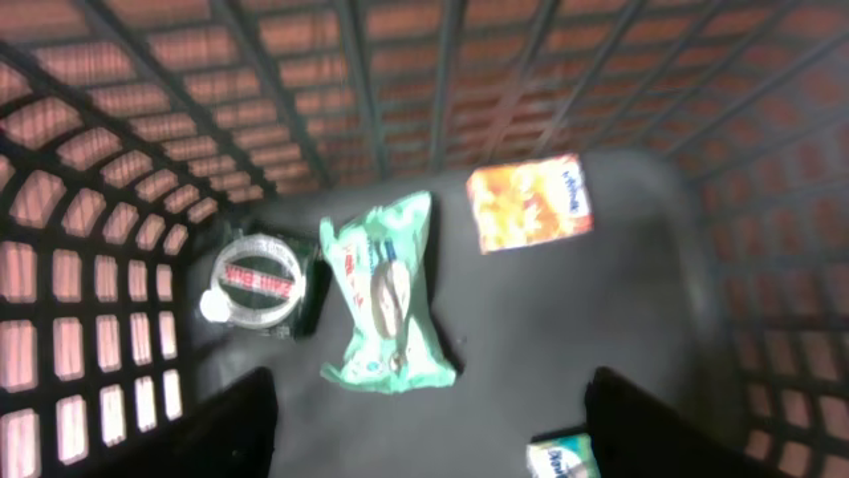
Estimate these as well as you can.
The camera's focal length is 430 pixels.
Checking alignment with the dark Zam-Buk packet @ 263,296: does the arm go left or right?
left
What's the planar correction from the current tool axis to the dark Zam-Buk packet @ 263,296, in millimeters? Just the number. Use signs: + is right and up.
[-103, -78]
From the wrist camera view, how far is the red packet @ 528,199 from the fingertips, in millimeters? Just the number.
207
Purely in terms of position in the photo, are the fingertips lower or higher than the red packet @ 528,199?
lower
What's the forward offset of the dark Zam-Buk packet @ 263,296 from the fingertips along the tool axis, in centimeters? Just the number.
15.5
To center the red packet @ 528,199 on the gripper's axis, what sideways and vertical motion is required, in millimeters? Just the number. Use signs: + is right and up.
[66, -28]
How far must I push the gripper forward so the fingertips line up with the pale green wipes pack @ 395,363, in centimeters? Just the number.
13.0
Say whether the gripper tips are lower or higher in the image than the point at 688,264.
lower
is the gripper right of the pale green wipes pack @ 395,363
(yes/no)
yes
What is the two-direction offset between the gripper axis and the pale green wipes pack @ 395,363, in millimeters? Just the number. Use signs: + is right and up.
[-19, -109]
